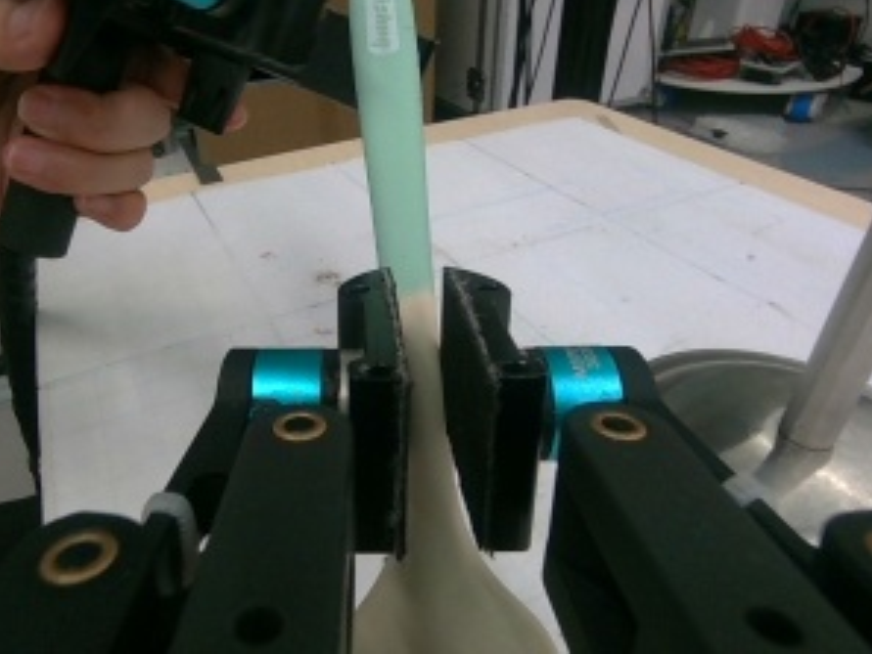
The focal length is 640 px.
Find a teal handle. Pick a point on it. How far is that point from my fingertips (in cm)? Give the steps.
Where the fingertips would meet: at (402, 338), depth ≈ 11.2 cm
Teal handle: at (380, 1), depth ≈ 12.3 cm
Ahead = object depth − fingertip depth = 12.3 − 11.2 = 1.1 cm
Right of the fingertips ≈ -0.3 cm
Down from the fingertips ≈ -6.4 cm
Distance = √(ahead² + right² + down²) = √(1.1² + (-0.3)² + (-6.4)²) = 6.5 cm
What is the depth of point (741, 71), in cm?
281.2
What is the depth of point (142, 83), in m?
0.230
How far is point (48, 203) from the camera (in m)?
0.234
